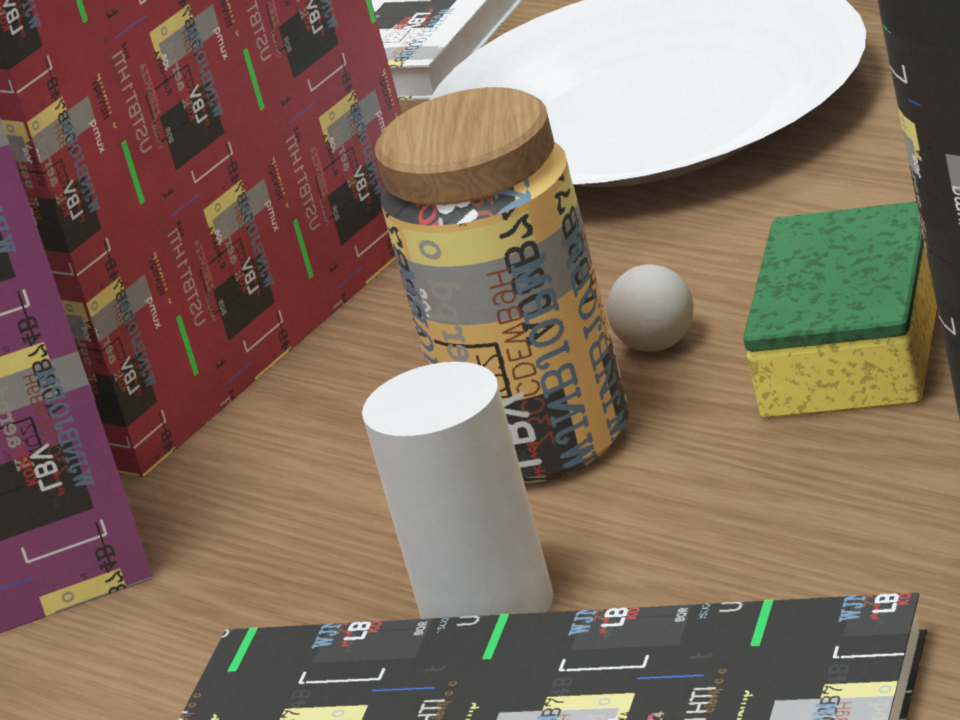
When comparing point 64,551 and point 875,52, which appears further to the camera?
point 875,52

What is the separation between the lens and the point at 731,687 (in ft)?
3.403

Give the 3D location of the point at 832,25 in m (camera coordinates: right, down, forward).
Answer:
(0.143, -0.136, 1.420)

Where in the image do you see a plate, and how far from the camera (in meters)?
(669, 77), 1.446 meters

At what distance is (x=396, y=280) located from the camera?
53.25 inches

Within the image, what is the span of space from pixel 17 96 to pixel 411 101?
33.3 centimetres

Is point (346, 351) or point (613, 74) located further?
point (613, 74)

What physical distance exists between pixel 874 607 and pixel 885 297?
0.521ft

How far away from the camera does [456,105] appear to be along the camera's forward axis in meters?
1.173

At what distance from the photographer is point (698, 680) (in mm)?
1044

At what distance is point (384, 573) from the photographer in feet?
3.830

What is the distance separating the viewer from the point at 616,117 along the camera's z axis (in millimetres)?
1424

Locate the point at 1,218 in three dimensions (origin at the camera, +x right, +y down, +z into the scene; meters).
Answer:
(-0.155, -0.046, 1.129)

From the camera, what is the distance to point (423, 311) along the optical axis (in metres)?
1.171

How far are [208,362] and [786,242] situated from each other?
0.716 feet

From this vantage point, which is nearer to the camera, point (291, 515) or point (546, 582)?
point (546, 582)

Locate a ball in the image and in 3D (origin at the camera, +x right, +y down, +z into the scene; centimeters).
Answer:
(650,308), at (6.0, -1.8, 123.6)

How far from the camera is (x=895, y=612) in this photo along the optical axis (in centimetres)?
105.1

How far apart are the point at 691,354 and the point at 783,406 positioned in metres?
0.066
